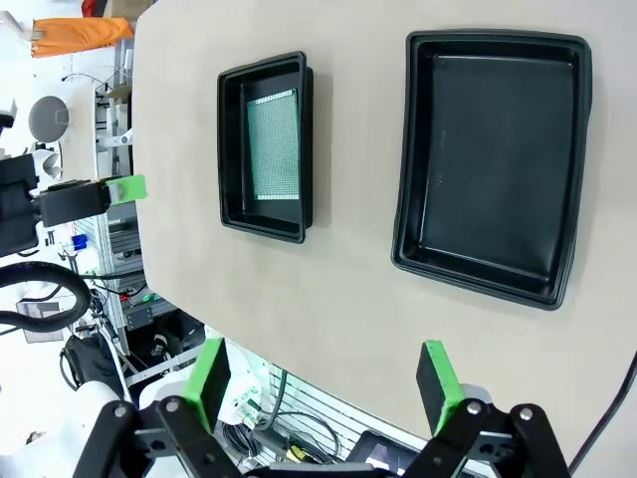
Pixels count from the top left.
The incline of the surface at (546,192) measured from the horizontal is 3°.
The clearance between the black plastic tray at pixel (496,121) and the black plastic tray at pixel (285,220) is 98 mm.
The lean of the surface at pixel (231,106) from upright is 9°.
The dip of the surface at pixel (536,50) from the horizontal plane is 77°.
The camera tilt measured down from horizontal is 48°.
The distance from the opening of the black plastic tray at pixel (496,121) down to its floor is 31 mm.
